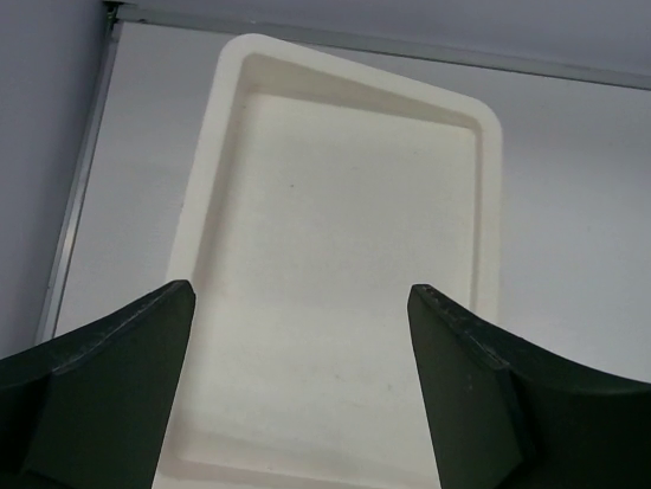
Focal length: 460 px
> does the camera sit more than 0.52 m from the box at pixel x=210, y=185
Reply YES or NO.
NO.
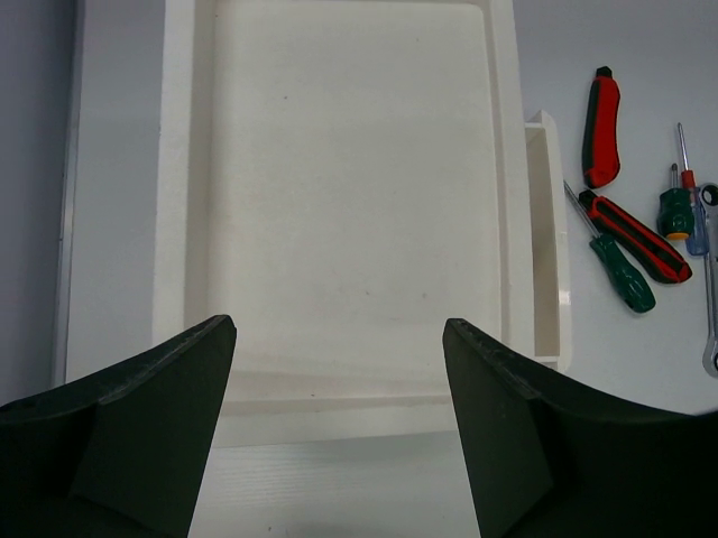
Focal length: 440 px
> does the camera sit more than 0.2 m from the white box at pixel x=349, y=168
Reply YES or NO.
YES.
